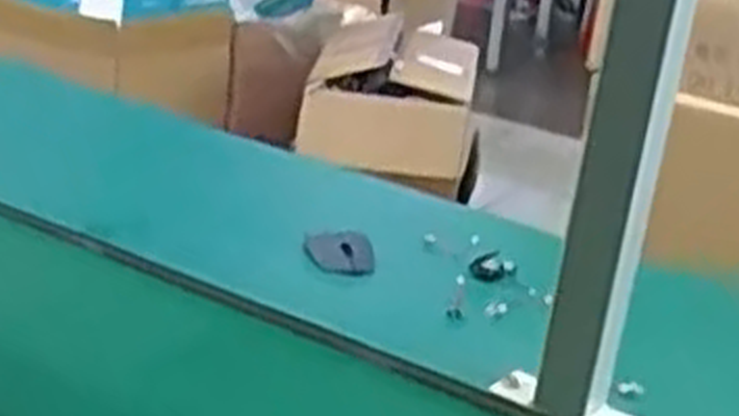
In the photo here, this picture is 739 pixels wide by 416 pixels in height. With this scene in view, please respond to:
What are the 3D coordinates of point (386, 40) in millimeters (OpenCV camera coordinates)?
(33, -330, 2479)

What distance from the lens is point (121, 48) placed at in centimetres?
217.4

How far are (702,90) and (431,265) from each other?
528mm

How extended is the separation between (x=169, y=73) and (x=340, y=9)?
488 millimetres

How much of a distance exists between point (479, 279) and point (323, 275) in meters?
0.137

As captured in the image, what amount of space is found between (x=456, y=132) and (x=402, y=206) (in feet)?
3.964

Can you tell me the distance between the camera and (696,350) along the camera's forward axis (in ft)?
3.035

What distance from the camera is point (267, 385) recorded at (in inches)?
33.07

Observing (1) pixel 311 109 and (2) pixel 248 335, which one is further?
(1) pixel 311 109

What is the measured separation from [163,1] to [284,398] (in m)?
1.505

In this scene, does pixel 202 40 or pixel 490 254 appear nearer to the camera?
pixel 490 254

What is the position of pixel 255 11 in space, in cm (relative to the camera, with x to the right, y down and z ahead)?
(-21.6, -37.1, 236.9)

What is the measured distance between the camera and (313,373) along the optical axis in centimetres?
86.9

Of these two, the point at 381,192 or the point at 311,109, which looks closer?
the point at 381,192

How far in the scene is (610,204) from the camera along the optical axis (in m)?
0.785

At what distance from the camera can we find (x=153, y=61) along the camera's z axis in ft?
7.300

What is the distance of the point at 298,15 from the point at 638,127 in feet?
5.928

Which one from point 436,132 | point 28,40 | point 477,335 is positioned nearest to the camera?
point 477,335

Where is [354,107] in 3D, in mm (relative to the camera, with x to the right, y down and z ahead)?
(-27, -189, 2346)

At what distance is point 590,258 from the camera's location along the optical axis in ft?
2.626

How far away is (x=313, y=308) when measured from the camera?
3.323 feet

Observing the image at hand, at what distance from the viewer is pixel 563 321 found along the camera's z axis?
82.7cm

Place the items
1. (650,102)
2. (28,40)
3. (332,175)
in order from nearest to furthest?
1. (650,102)
2. (332,175)
3. (28,40)
